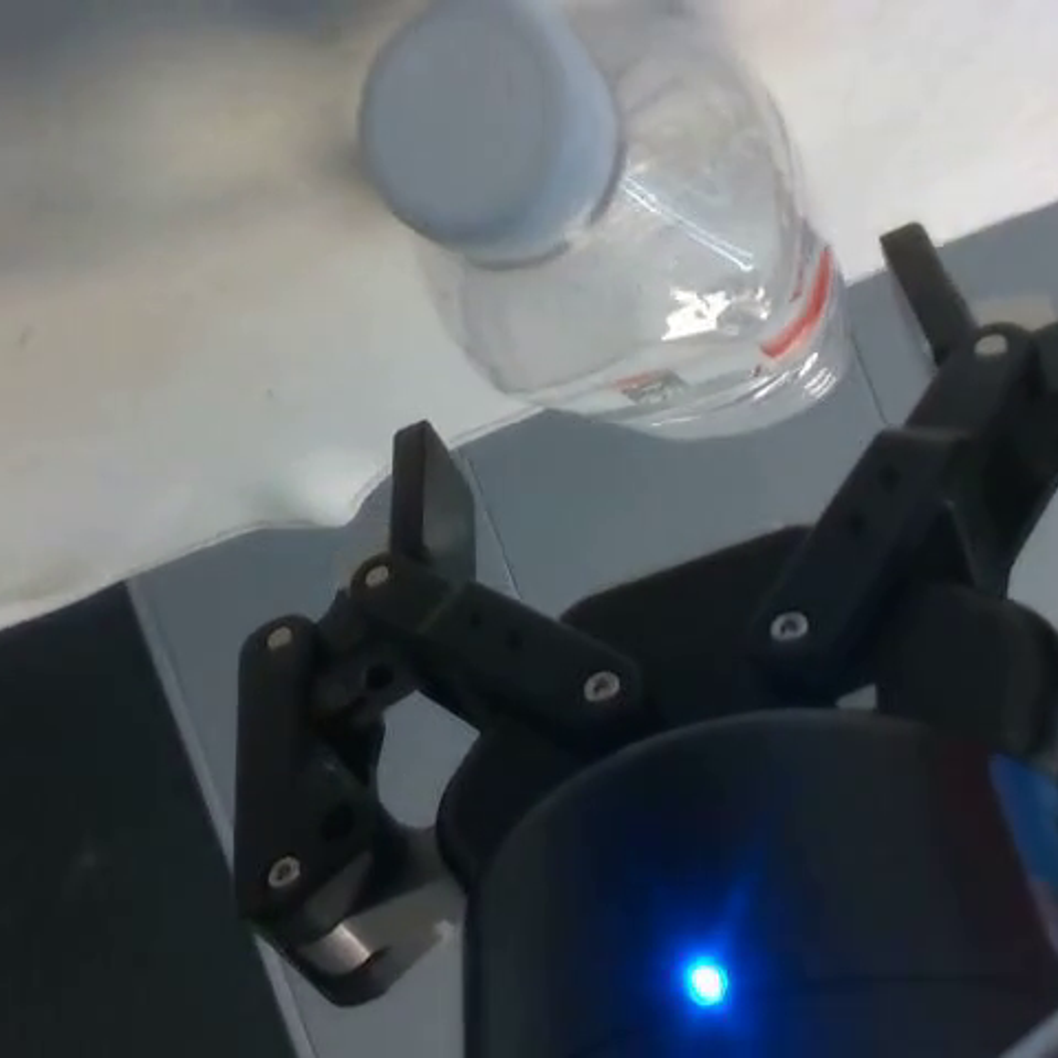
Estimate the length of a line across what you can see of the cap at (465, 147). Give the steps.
Real size: about 3.2 cm
Opposite edges: (390, 205), (587, 54)
Size in the image = sqrt((587 - 390)^2 + (205 - 54)^2) = 248 px
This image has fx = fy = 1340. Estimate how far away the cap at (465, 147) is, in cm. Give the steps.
Depth = focal length * real size / size in the image = 1340 * 3.2 / 248 = 17.3 cm
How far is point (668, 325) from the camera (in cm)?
22.2
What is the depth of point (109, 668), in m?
1.323
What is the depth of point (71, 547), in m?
0.594
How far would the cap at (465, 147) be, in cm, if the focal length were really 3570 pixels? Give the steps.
Depth = focal length * real size / size in the image = 3570 * 3.2 / 248 = 46.1 cm
